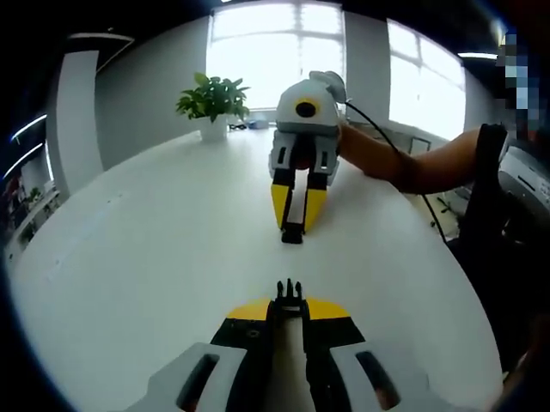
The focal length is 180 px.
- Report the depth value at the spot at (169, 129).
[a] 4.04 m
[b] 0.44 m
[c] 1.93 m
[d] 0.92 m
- [c]
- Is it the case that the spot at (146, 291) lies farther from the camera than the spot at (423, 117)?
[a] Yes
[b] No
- [b]
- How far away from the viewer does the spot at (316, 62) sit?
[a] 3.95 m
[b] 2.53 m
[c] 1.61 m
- [c]
